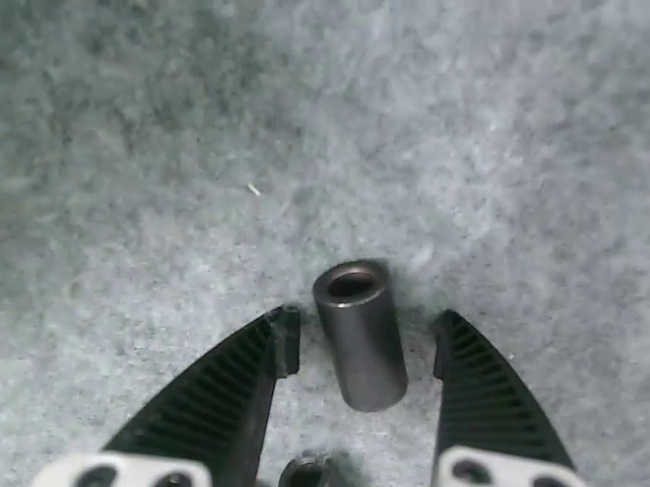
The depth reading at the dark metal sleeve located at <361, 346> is 0.106 m.
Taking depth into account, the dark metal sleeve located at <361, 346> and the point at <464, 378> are 0.024 m apart.
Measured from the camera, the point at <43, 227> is 0.110 m away.
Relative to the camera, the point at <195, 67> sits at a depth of 0.092 m.
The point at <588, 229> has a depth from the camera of 0.105 m.
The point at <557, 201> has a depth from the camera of 0.102 m.
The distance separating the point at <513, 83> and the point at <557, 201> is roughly 0.029 m.
